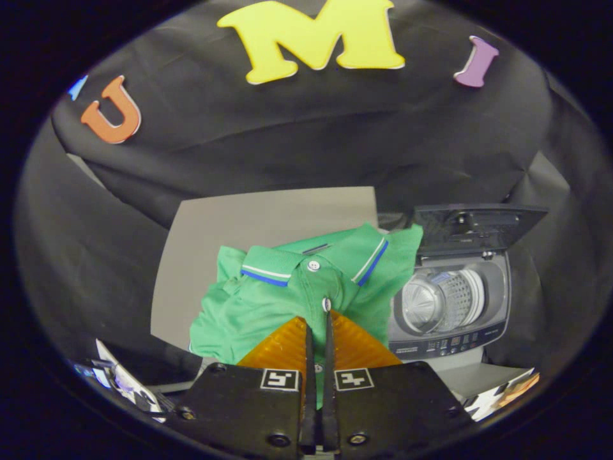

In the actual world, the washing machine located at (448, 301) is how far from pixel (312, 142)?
Best guess: 25.0 inches.

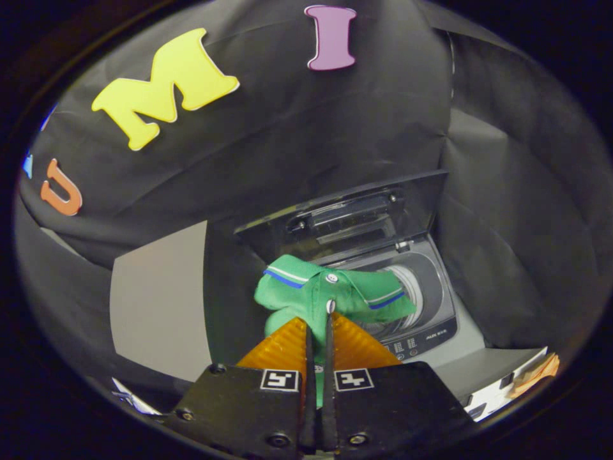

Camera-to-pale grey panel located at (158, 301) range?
10.0 inches.

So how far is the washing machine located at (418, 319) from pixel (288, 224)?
About 14.7 inches, straight-line.

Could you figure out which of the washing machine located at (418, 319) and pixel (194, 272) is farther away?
The washing machine located at (418, 319), it's more distant.

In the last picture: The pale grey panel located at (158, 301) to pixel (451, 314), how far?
About 22.2 inches.

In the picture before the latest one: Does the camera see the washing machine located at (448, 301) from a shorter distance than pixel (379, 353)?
nope

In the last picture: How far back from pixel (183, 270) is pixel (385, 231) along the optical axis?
Looks like 4.0 inches.

